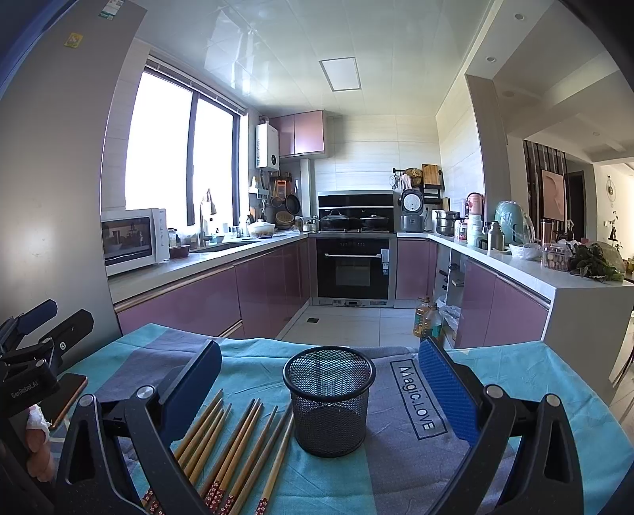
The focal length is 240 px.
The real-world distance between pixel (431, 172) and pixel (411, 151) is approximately 0.4 m.
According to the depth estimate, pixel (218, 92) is 1.6 m from the camera.
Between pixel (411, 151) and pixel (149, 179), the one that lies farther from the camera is pixel (411, 151).
